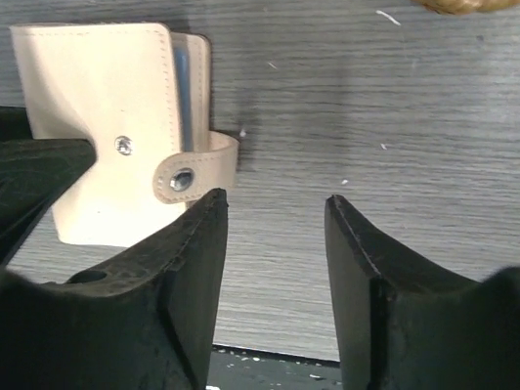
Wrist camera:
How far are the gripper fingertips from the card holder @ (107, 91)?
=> about 8.4 centimeters
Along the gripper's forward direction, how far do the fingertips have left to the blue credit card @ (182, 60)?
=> about 5.4 centimeters
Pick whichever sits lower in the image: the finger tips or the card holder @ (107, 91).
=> the finger tips
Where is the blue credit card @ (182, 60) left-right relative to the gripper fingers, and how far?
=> left: 3.7 centimeters
